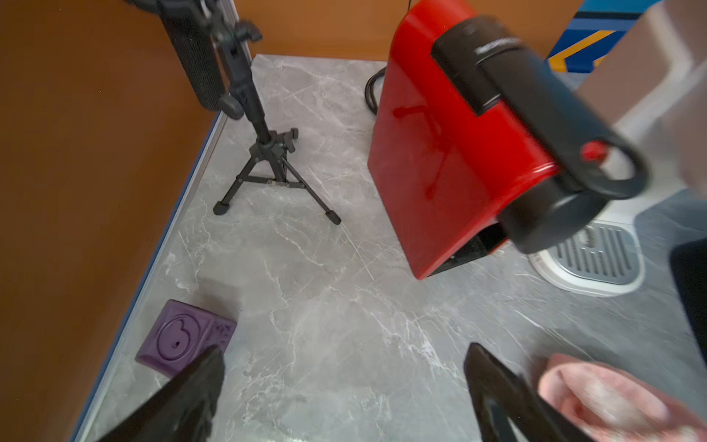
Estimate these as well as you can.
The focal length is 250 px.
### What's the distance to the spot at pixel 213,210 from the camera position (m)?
0.34 m.

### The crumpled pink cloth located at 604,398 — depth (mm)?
246 mm.

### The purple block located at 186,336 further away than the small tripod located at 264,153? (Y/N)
N.

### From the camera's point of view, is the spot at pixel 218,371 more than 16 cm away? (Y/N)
N.

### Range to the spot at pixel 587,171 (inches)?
5 in.

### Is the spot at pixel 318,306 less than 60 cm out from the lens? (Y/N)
Y.

